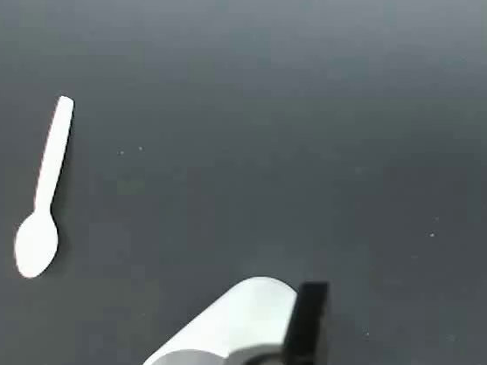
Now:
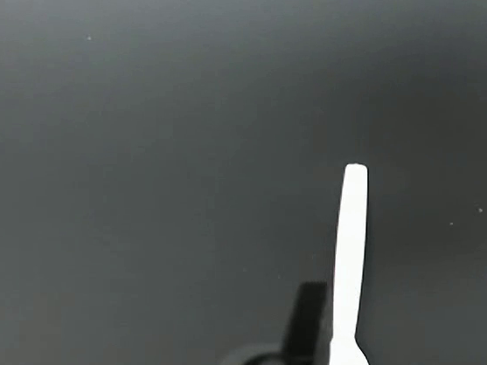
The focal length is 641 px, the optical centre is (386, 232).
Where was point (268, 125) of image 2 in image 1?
[13, 56]
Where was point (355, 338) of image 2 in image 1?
[50, 215]
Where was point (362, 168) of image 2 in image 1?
[66, 100]
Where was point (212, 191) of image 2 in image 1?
out of view
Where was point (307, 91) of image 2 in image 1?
[39, 41]
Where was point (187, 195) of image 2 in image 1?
out of view
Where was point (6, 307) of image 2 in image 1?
out of view
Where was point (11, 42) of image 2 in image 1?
out of view
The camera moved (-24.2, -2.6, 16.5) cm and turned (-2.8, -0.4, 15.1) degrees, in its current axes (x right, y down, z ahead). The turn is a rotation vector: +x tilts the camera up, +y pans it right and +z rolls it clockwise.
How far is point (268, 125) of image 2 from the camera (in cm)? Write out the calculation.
In image 1: (13, 56)
Lens distortion: small
Without the rotation = (13, 56) rotated by (2.8, 0.4, -15.1) degrees = (-22, 127)
Disparity in x = -22 - 268 = -290 px
Pixels from centre = -22 - 386 = -408 px
Depth = (focal length × move right - pixels from centre × move ahead) / disparity = (641 × (-24.2) - (-408) × 16.5) / (-290) = (-15512.2 - (-6732)) / (-290) = -8780.2 / (-290) = 30.3 cm
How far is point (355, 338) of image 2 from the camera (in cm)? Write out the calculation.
In image 1: (50, 215)
Lens distortion: small
Without the rotation = (50, 215) rotated by (2.8, 0.4, -15.1) degrees = (59, 271)
Disparity in x = 59 - 355 = -296 px
Pixels from centre = 59 - 386 = -327 px
Depth = (focal length × move right - pixels from centre × move ahead) / disparity = (641 × (-24.2) - (-327) × 16.5) / (-296) = (-15512.2 - (-5395.5)) / (-296) = -10116.7 / (-296) = 34.2 cm
